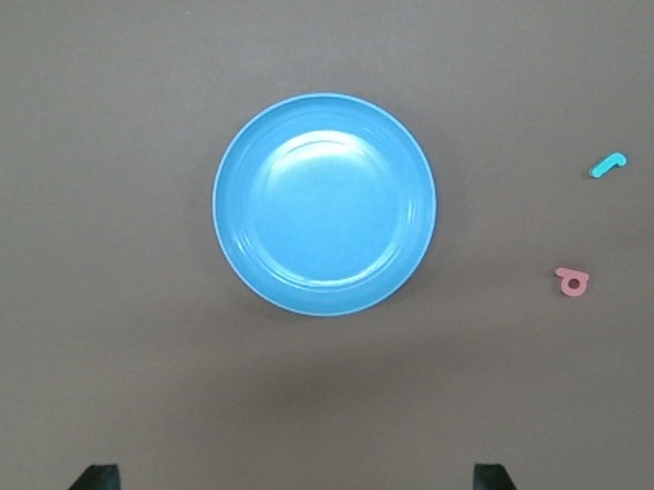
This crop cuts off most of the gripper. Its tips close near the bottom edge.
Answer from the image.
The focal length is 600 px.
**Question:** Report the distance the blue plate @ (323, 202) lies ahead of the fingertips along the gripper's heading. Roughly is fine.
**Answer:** It's 390 mm.

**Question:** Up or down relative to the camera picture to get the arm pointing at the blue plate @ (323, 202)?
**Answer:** Go up.

